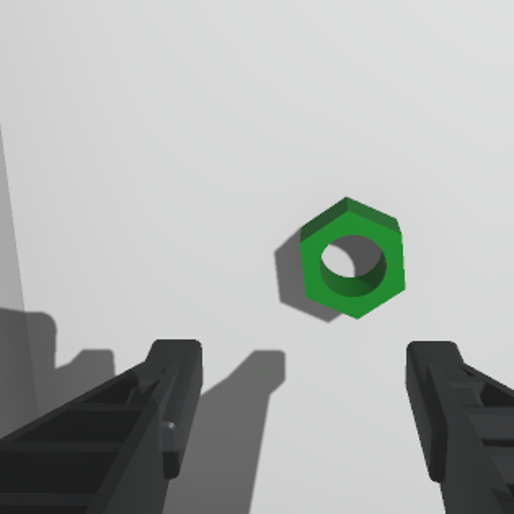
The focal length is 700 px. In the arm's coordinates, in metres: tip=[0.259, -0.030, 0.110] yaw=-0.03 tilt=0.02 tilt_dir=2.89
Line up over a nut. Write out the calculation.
Nut: at (366, 284)
Going straight down, the gripper lands at: (308, 266)
Gap right in the picture ≈ 0.015 m
Gap up in the picture ≈ -0.008 m
Picture right, in the arm's axes = (cos(yaw), sin(yaw)) = (cos(-0.03), sin(-0.03)) = (1.000, -0.030)
Picture up, in the arm's axes = (-sin(yaw), cos(yaw)) = (0.030, 1.000)
Move = gap right · picture right + gap up · picture up = 0.015 · (1.000, -0.030) + (-0.008) · (0.030, 1.000) = (0.015, -0.008) m
Target = tip + move = (0.259, -0.030) + (0.015, -0.008) = (0.274, -0.038) m
Length of the move = √(0.015² + (-0.008)²) = 0.017 m
Lined up before the move (within 0.02 m)? 0.017 < 0.02, so yes
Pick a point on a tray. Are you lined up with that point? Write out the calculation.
Tray: at (288, 93)
Going straight down, the gripper lands at: (308, 266)
Gap right in the picture ≈ -0.006 m
Gap up in the picture ≈ 0.042 m
Picture right, in the arm's axes = (cos(yaw), sin(yaw)) = (cos(-0.03), sin(-0.03)) = (1.000, -0.030)
Picture up, in the arm's axes = (-sin(yaw), cos(yaw)) = (0.030, 1.000)
Move = gap right · picture right + gap up · picture up = -0.006 · (1.000, -0.030) + 0.042 · (0.030, 1.000) = (-0.005, 0.042) m
Target = tip + move = (0.259, -0.030) + (-0.005, 0.042) = (0.254, 0.012) m
Length of the move = √((-0.005)² + 0.042²) = 0.042 m
Lined up (within 0.02 m)? 0.042 ≥ 0.02, so no
